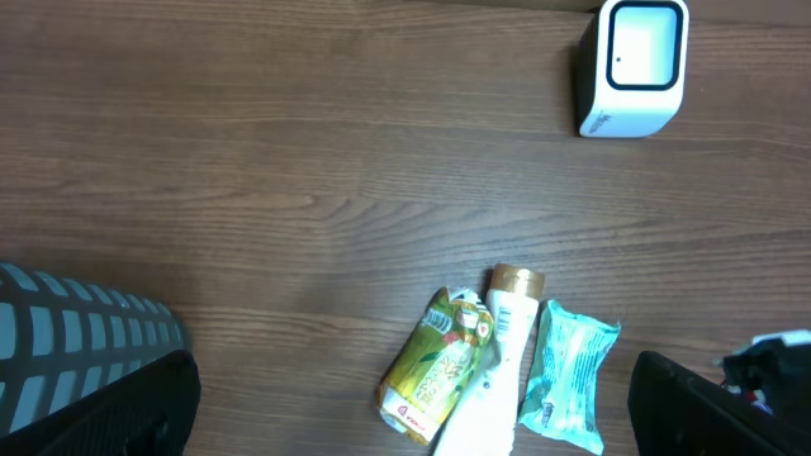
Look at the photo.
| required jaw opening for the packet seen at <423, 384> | 6.3 cm. |
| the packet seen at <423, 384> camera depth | 35.9 cm. |
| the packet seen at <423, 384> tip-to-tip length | 13.6 cm. |
